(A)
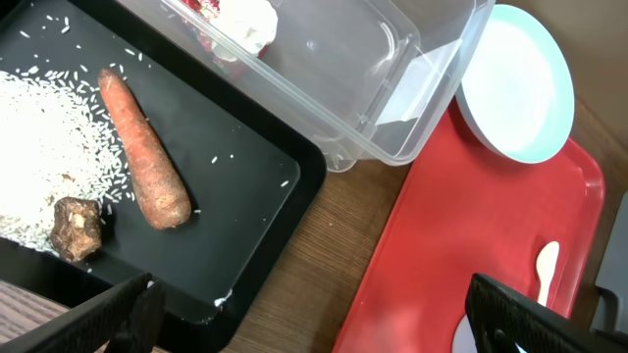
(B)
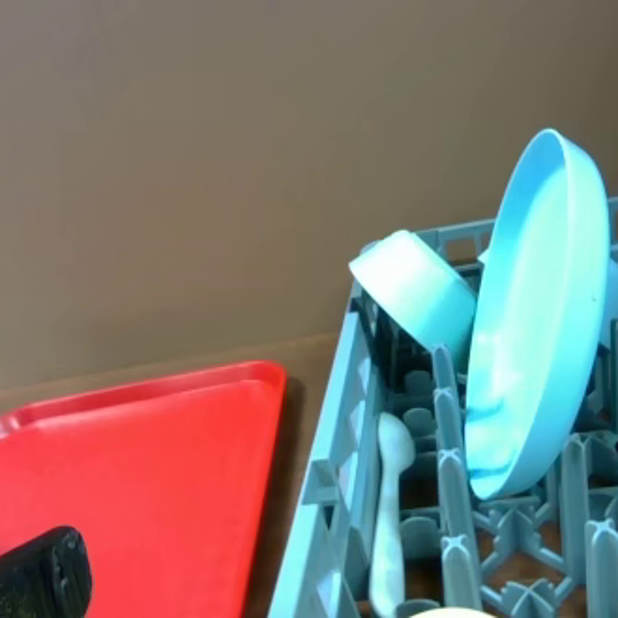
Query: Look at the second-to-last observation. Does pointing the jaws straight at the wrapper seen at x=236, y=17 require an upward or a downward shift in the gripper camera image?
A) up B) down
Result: A
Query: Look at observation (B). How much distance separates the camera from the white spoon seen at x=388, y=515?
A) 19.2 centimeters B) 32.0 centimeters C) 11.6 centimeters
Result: B
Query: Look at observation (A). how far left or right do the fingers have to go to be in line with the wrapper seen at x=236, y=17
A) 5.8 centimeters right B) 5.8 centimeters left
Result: B
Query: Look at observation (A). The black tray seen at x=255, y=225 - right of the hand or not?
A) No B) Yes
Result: A
